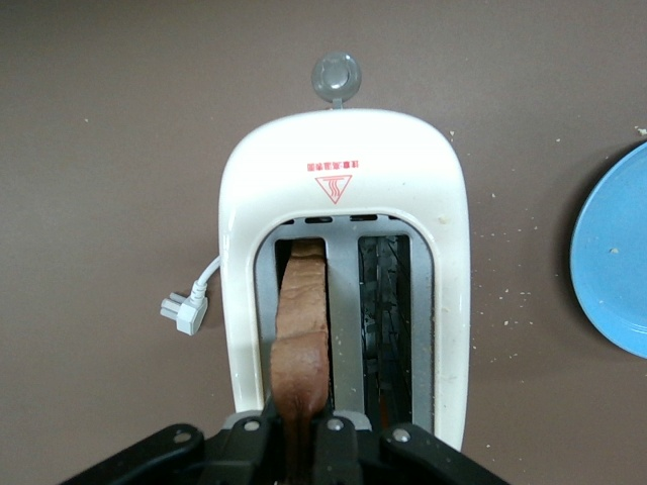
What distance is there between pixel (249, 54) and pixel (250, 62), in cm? about 0.7cm
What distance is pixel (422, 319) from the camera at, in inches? about 7.7in
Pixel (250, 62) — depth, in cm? about 33.0cm
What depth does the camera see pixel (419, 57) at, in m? about 0.322m
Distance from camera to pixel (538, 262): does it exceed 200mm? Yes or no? yes
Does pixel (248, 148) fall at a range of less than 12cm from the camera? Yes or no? no
